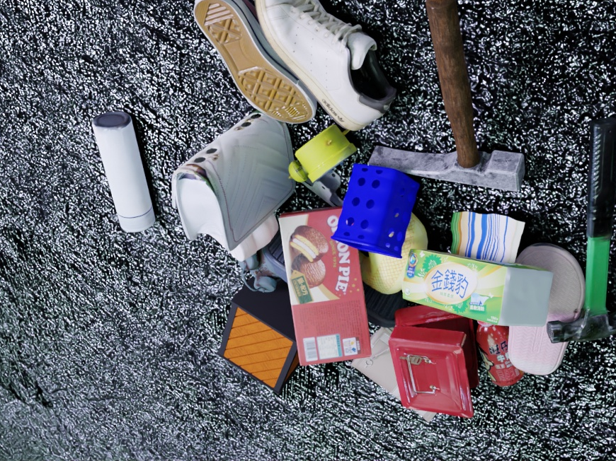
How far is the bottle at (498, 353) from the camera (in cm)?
102.8
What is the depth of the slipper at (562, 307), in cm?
95.5
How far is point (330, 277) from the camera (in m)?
0.978
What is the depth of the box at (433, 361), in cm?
104.5
